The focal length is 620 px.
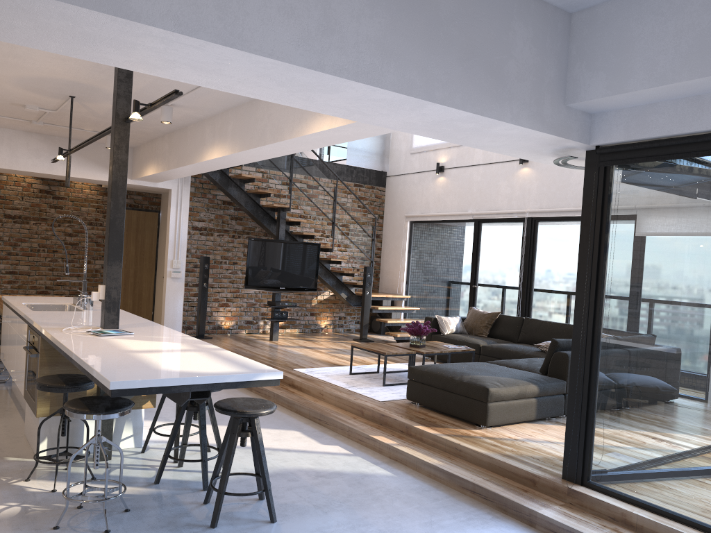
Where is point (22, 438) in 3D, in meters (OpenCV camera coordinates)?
(-2.47, 1.21, 4.57)

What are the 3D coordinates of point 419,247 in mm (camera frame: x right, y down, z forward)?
(1103, -491, 10572)

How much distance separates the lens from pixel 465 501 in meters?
3.91

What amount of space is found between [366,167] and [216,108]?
5235mm

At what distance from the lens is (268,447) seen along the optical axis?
15.5 ft

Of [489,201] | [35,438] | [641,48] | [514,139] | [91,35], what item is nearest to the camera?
[91,35]

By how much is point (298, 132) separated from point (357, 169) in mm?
6141

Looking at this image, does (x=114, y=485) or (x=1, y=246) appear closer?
(x=114, y=485)

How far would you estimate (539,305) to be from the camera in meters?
8.49

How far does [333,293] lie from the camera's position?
35.4 feet

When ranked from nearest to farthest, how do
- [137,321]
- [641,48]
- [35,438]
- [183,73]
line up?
[183,73]
[641,48]
[35,438]
[137,321]

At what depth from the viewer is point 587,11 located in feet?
11.1

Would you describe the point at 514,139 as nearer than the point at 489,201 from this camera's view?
Yes

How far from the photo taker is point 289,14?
2.47 m

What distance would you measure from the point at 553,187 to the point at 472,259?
1761mm

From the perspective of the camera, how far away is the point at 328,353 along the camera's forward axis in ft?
27.4

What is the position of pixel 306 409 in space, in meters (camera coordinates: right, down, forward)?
(-0.45, 1.23, 5.69)

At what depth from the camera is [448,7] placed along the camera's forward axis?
295cm

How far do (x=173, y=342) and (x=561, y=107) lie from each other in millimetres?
2668

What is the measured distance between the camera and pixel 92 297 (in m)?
4.14

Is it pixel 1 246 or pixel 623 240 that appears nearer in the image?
pixel 623 240

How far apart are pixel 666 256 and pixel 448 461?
2.01 metres

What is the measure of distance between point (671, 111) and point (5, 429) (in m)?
5.08
